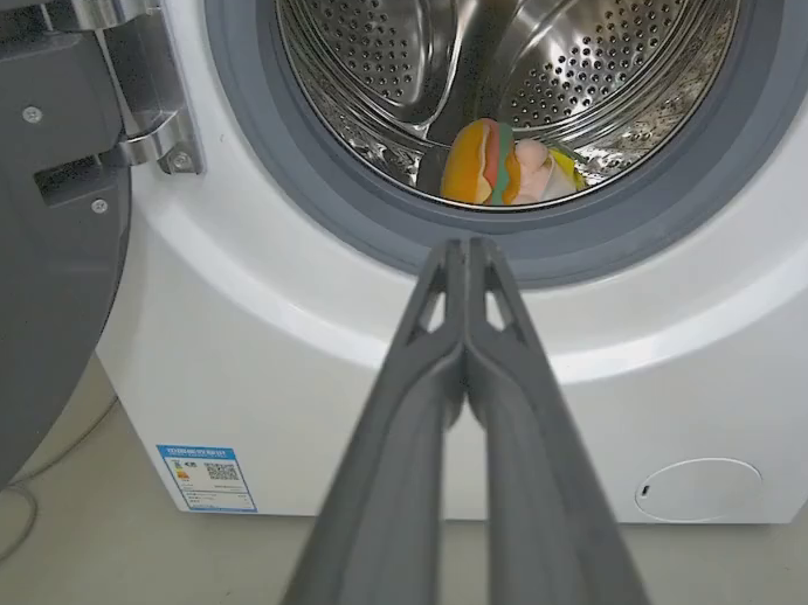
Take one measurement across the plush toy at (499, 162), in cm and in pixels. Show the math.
Real span ≈ 12.7 cm
Opposite edges: (446, 162), (573, 162)
Span in the image = 573 - 446 = 127 px
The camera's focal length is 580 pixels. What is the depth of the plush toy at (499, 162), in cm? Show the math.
Distance = focal length · real span / span in the image = 580 · 12.7 / 127 = 58.0 cm
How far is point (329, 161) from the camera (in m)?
0.41
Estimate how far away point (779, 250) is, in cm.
39.1
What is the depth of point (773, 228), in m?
0.38
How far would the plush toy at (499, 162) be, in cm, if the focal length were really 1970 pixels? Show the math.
Distance = focal length · real span / span in the image = 1970 · 12.7 / 127 = 197.0 cm
